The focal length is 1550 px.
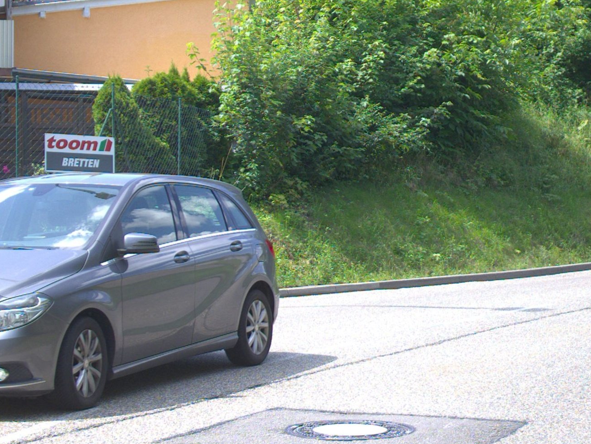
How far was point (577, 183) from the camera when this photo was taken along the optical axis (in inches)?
1206

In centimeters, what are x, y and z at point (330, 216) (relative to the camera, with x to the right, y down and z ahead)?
(53, -9, 2377)

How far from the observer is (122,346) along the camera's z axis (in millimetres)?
10441

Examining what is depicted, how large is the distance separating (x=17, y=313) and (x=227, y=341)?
2469 millimetres

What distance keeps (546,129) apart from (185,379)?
21.4 meters

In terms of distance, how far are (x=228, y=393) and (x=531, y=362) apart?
286 centimetres

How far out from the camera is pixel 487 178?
28265 millimetres

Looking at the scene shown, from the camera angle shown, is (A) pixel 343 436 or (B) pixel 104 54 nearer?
(A) pixel 343 436

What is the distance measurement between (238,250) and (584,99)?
23697 millimetres

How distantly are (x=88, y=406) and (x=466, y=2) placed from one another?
20800mm

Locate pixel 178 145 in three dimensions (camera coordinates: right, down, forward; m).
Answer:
(-1.68, -1.10, 22.37)

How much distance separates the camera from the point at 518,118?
30.6 m

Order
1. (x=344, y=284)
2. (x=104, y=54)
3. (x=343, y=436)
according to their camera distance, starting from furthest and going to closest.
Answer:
(x=104, y=54) → (x=344, y=284) → (x=343, y=436)

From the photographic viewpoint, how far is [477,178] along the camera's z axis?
93.2 feet

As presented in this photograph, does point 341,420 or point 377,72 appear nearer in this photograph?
point 341,420

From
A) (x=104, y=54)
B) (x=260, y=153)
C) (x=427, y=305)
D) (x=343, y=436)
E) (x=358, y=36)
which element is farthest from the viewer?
(x=104, y=54)

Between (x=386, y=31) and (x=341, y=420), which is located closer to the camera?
(x=341, y=420)

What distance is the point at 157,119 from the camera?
22.8 m

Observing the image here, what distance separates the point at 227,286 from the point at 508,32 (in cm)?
1926

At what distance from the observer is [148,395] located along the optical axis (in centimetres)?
1085

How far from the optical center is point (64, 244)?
429 inches

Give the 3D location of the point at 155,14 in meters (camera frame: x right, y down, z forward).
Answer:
(-3.09, -4.53, 34.17)

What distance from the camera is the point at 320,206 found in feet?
78.9
